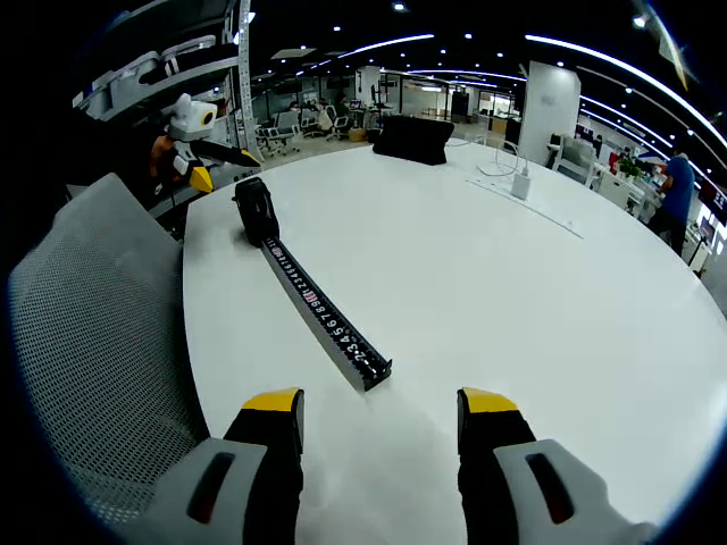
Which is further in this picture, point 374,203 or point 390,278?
point 374,203

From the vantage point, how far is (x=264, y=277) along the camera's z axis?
0.260m

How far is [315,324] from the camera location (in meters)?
0.204

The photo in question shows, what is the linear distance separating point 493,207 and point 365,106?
568.3cm

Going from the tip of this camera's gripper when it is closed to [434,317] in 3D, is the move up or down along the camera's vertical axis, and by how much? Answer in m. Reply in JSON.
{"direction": "up", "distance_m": 0.026}

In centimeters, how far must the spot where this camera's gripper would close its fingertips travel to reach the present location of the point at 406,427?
4.8

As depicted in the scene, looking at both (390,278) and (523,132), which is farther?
(523,132)

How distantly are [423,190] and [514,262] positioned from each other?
24.3cm

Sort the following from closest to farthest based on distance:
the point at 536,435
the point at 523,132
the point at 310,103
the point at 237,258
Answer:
the point at 536,435
the point at 237,258
the point at 523,132
the point at 310,103

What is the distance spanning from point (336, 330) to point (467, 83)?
6.960 metres

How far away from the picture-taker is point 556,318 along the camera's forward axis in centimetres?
20.3

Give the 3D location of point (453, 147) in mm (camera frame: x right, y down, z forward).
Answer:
(321, -521, 813)

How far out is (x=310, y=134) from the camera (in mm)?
4457

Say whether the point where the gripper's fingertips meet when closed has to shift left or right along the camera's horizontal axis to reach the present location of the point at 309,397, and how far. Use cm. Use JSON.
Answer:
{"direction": "left", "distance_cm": 5.1}

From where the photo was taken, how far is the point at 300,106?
4389mm

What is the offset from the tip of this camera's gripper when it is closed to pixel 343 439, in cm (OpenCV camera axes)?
(-2.4, 4.7, 1.1)

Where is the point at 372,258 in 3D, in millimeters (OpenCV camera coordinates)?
(0, -24, 281)

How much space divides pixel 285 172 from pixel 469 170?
19.42 inches

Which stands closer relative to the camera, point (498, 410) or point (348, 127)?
point (498, 410)

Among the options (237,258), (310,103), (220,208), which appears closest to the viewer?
(237,258)

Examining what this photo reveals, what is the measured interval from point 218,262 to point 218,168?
0.999 m

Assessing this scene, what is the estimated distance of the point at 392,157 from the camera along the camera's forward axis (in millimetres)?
643

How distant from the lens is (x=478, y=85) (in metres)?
4.221

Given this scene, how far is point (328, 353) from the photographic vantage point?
0.188 m

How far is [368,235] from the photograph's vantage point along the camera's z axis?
31.7cm

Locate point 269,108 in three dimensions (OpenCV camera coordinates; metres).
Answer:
(-2.378, -3.956, 4.186)

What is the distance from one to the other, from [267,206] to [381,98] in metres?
6.133
